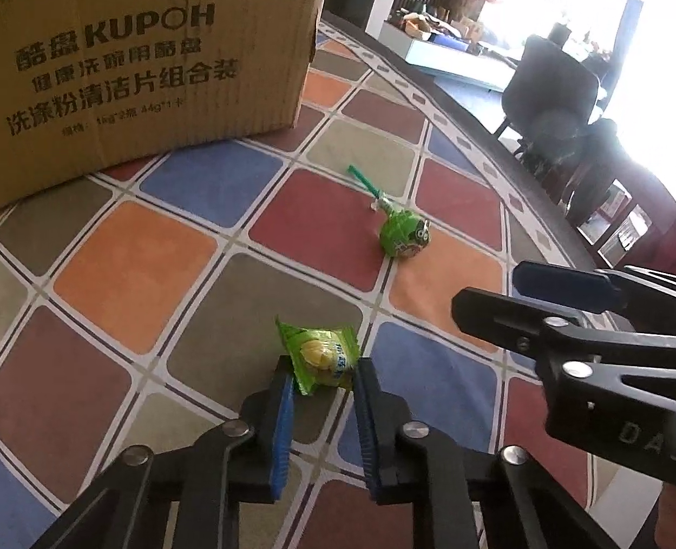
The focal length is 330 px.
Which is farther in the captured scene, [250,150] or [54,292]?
[250,150]

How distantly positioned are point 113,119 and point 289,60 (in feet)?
0.336

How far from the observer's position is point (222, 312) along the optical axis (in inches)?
5.26

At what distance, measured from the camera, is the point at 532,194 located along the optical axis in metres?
0.255

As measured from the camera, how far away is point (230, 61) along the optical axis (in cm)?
14.3

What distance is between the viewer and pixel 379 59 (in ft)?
1.131

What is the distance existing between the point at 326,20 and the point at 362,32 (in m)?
0.078

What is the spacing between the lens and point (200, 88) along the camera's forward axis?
0.488ft

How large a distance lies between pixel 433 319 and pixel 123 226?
0.164 m

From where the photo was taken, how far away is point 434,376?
14.1cm

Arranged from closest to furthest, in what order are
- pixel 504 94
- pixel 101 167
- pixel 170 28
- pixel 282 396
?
pixel 282 396 < pixel 170 28 < pixel 101 167 < pixel 504 94

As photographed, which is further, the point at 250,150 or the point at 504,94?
the point at 504,94

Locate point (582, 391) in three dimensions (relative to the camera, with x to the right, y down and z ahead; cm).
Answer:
(5.3, 2.4, 5.4)

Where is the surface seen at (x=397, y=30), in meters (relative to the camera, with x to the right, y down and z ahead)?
(0.422, -1.662, 1.795)

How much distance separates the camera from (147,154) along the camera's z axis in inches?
6.51

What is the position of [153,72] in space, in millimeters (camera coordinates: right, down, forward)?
(-91, -103, 125)

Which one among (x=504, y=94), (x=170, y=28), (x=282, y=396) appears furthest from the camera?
(x=504, y=94)

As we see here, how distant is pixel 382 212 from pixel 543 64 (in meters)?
1.204

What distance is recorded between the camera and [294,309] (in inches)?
5.62

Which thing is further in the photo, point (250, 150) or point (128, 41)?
point (250, 150)

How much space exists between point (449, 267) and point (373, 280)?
0.049 metres

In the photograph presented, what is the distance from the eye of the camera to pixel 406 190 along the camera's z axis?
0.678 feet

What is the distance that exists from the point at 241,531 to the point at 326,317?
9.6 cm
